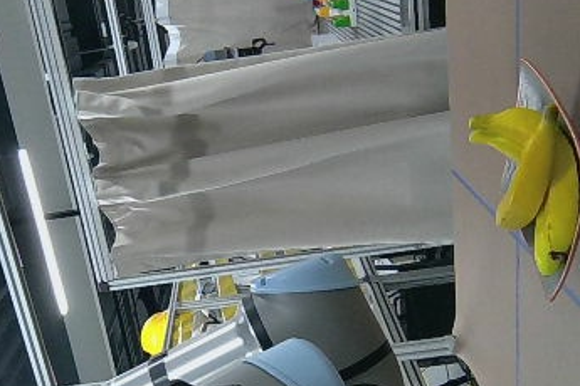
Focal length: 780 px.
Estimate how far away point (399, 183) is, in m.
1.989
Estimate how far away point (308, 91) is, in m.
1.944
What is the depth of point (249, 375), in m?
0.492
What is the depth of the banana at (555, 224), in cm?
85.5
